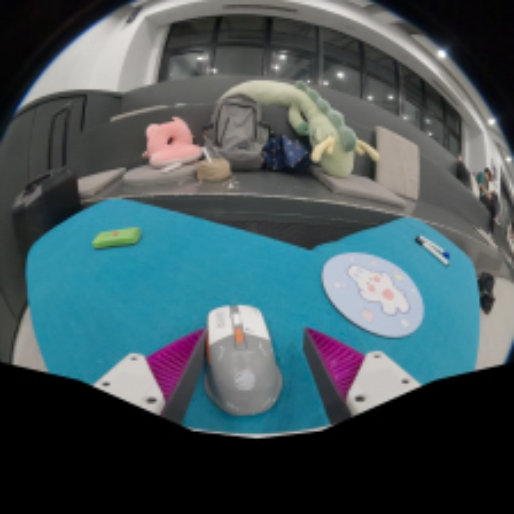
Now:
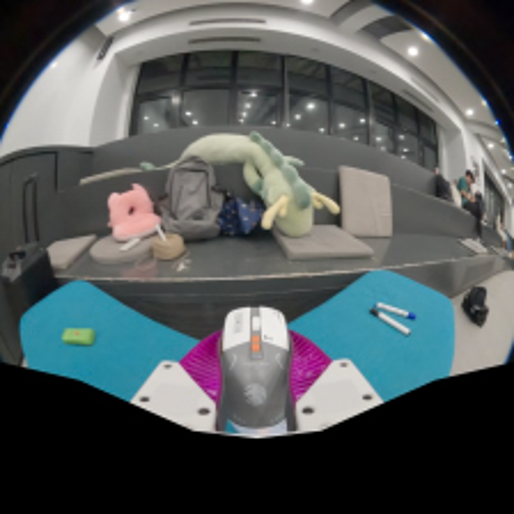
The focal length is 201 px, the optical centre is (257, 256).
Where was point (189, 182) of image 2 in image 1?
[236, 115]
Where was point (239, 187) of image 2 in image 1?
[283, 128]
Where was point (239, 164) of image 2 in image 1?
[285, 106]
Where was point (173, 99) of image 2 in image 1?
[205, 53]
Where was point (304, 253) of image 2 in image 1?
[348, 189]
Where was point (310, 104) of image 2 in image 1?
[343, 71]
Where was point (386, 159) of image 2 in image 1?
[415, 133]
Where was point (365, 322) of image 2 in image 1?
[413, 246]
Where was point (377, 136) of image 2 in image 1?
[405, 115]
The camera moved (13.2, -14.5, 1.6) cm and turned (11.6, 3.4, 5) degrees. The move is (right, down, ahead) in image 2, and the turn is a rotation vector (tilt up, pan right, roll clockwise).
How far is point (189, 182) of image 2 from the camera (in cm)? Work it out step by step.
In image 1: (236, 115)
Lens distortion: too large to triangulate
Depth by eye ~ 95.3 cm
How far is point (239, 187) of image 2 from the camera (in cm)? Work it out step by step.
In image 1: (283, 128)
Lens distortion: too large to triangulate
Depth by eye ~ 111.2 cm
